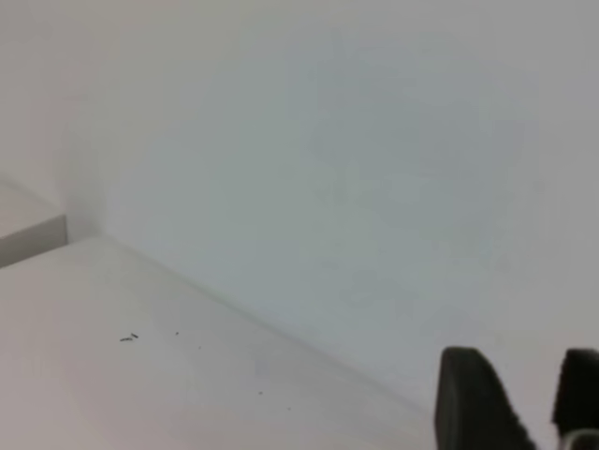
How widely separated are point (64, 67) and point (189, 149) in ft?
0.442

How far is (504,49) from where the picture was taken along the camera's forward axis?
10.53 inches

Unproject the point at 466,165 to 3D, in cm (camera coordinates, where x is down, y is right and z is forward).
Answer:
(-3.9, 9.2, 29.6)

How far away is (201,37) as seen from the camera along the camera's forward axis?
365 millimetres

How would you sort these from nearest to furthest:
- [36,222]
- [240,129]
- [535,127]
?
1. [535,127]
2. [240,129]
3. [36,222]

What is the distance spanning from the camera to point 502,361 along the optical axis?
1.059 ft

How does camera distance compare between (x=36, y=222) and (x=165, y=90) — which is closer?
(x=165, y=90)

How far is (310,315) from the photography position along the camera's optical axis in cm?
38.9

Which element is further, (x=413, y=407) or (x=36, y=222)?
(x=36, y=222)

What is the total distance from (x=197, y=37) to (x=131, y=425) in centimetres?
23.8

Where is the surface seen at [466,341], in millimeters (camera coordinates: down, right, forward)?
(58, 102, 331)

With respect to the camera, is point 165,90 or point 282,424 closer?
point 282,424

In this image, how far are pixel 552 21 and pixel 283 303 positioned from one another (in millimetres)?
236

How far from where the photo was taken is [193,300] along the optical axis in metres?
0.417

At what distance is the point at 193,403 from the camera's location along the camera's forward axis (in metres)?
0.330

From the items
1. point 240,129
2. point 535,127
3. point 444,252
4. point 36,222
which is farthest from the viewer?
point 36,222

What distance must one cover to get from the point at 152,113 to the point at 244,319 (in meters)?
0.162

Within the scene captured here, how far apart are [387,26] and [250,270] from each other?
0.190m

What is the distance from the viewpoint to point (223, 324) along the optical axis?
1.307 ft

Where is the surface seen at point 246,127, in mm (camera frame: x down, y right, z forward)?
(-74, -28, 370)

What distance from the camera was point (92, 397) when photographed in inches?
12.75

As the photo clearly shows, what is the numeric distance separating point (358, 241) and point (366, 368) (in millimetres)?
88

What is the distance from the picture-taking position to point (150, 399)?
32.8 centimetres
